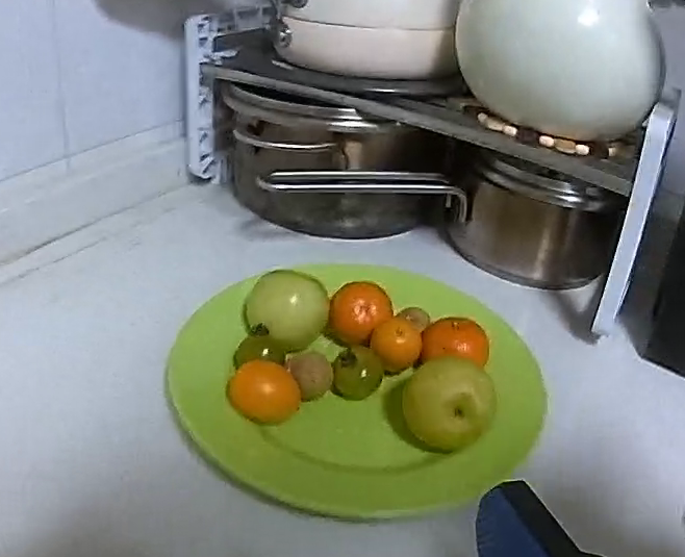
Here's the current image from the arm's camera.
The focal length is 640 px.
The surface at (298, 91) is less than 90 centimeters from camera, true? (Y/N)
Y
